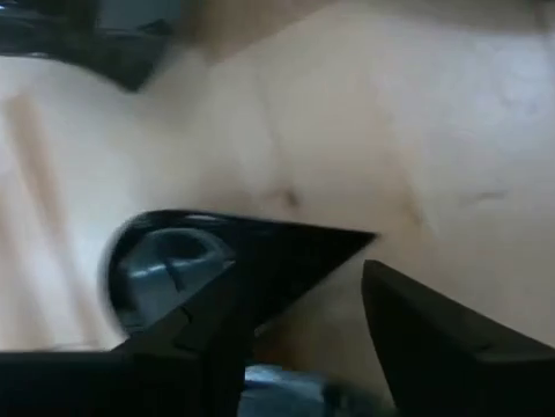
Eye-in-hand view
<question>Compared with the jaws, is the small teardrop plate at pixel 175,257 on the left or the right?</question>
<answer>Left, I think.</answer>
